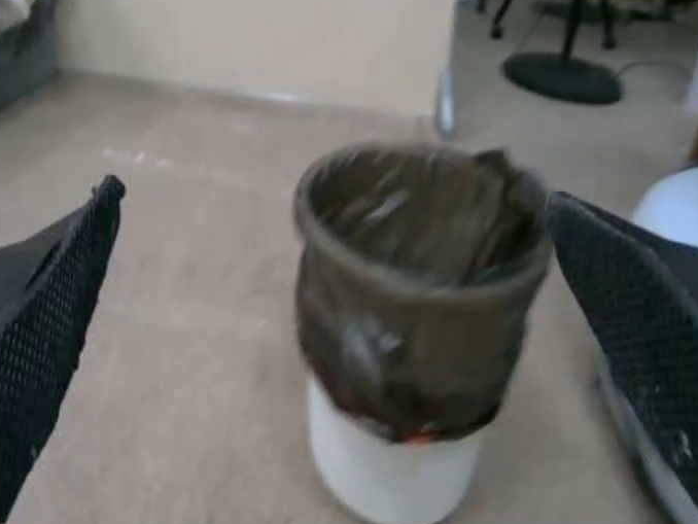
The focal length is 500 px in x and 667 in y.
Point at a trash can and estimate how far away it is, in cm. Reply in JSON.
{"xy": [426, 255], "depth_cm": 62.6}
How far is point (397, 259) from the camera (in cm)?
63.5
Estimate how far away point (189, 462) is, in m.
0.574
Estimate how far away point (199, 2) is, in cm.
144.3
